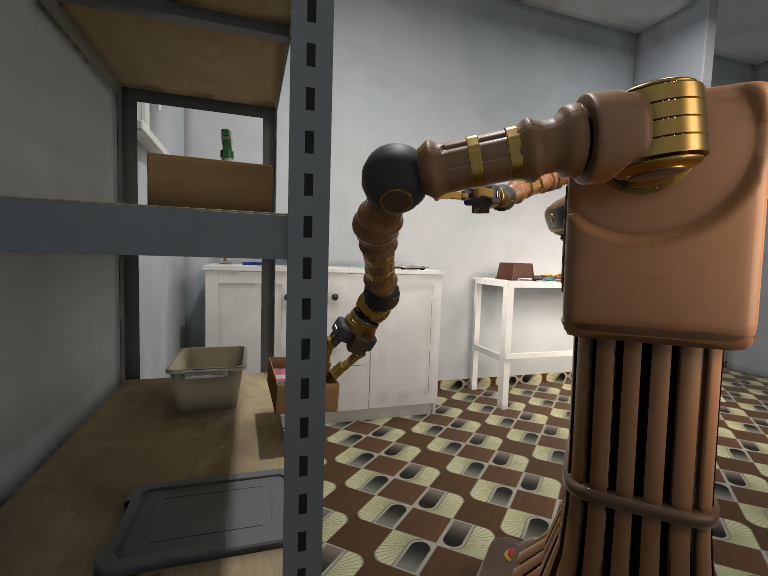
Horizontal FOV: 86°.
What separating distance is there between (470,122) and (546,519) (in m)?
2.23

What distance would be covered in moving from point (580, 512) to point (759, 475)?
1.67 meters

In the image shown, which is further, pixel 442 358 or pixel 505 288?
pixel 442 358

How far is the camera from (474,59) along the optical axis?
8.550ft

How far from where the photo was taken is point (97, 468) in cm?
67.4

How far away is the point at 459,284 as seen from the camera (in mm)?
2702

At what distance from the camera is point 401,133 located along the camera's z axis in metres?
2.50

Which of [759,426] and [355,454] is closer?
[355,454]

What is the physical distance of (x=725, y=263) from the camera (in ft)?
1.76

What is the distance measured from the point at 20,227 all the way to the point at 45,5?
62.5 centimetres

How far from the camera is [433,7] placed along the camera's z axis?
249.5 centimetres

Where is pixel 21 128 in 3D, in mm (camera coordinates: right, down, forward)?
(-554, -244, 625)

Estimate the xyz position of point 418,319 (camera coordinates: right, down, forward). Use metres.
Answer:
(0.185, 0.169, 2.189)

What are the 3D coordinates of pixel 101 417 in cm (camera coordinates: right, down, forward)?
(-60.6, 27.8, 87.8)

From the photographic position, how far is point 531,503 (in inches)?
57.64

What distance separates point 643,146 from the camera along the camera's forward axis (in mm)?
462

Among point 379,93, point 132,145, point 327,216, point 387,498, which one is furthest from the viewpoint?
point 379,93

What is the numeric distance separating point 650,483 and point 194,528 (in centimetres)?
65.7

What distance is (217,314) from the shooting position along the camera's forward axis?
1.87m

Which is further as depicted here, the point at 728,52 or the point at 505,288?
the point at 728,52

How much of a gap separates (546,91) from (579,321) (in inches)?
106.37

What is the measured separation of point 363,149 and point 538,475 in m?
1.91

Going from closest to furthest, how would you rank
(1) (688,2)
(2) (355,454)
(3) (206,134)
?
(2) (355,454) → (3) (206,134) → (1) (688,2)
